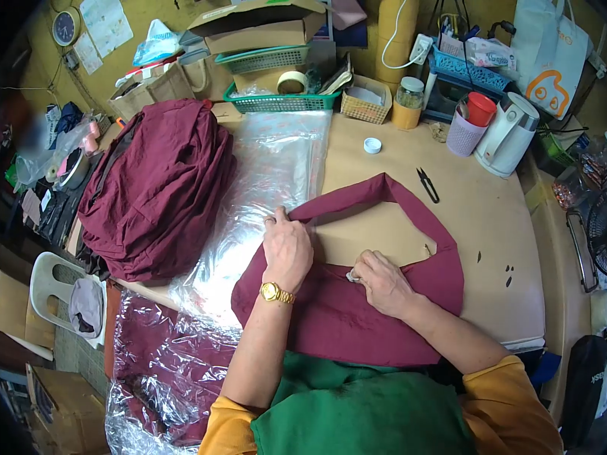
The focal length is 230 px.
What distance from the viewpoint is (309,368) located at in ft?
1.232

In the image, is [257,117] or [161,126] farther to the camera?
[257,117]

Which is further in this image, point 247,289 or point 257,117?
point 257,117

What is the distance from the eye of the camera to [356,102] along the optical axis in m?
0.519

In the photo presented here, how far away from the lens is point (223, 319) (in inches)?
15.46

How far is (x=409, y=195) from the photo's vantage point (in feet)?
1.291

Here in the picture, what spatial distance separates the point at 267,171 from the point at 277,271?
0.284 meters

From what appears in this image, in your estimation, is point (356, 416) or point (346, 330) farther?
point (346, 330)

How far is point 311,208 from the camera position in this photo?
413 millimetres

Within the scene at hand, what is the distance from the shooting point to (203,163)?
16.14 inches

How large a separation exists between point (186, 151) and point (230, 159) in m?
0.112

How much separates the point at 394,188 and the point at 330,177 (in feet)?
0.498

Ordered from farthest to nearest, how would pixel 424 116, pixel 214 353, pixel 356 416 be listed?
pixel 424 116 > pixel 214 353 > pixel 356 416

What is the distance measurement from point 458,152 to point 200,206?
61.5 cm

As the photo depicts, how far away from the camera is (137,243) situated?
324 mm

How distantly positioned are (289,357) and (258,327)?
0.187m

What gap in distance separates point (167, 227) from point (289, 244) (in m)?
0.214

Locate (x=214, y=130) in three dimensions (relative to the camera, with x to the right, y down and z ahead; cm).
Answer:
(-19.5, -20.9, 44.9)

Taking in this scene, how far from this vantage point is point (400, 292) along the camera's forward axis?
13.09 inches

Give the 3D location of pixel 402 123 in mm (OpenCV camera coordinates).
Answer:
(266, -286, 551)

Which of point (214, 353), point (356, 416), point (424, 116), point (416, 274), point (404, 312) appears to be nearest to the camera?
point (356, 416)

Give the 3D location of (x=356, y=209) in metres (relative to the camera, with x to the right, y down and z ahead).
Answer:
(0.105, -0.036, 0.453)

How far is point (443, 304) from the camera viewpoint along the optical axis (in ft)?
1.057
